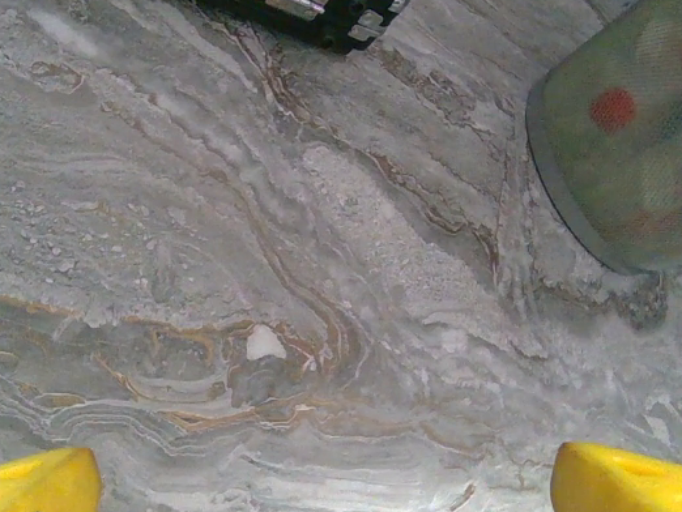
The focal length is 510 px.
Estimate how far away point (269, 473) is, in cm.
23.6
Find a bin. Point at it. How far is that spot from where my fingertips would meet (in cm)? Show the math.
Where the fingertips would meet: pixel (323, 474), depth ≈ 9.3 cm
Bin: pixel (627, 118), depth ≈ 37.9 cm
Forward = object depth - fingertip depth = 37.9 - 9.3 = 28.6 cm
Right of the fingertips ≈ 23.2 cm
Down from the fingertips ≈ -15.7 cm
Total distance = sqrt(forward^2 + right^2 + down^2) = sqrt(28.6^2 + 23.2^2 + (-15.7)^2) = 40.0 cm
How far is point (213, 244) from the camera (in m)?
0.26
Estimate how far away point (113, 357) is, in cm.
21.6
